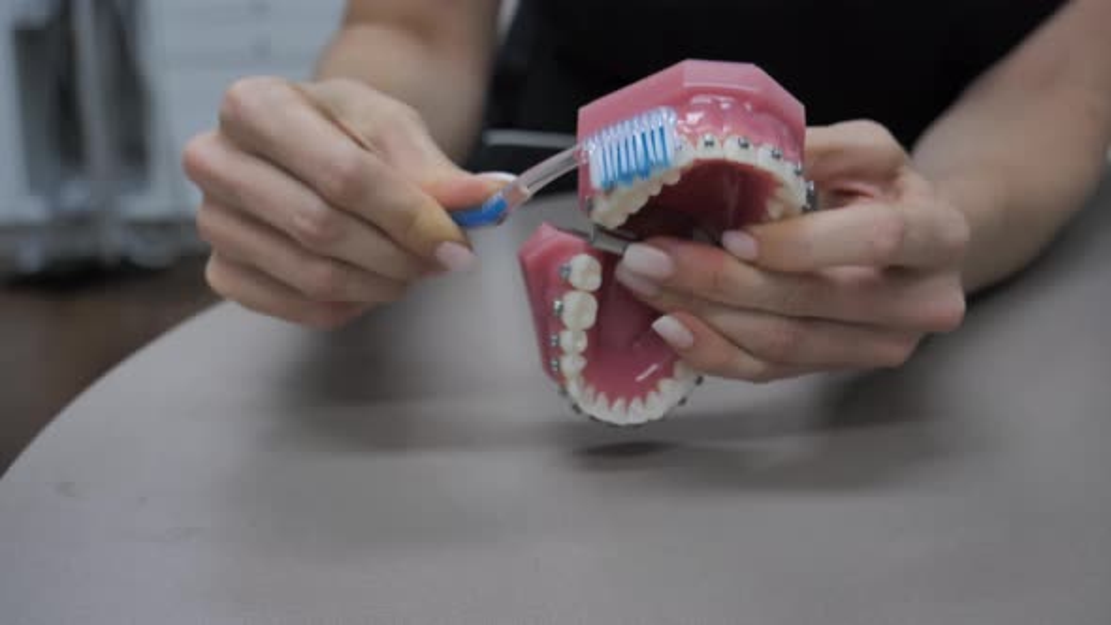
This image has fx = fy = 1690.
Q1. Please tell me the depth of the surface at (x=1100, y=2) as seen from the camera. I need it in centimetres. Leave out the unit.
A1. 66.7

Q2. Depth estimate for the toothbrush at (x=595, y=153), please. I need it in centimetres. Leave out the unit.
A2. 49.0

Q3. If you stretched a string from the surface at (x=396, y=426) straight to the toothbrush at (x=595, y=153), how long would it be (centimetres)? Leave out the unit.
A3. 12.4

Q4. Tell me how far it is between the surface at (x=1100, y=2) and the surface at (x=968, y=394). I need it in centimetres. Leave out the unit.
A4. 19.9

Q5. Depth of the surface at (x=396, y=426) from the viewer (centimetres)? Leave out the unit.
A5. 55.6

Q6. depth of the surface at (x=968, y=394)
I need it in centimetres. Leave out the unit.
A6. 56.0

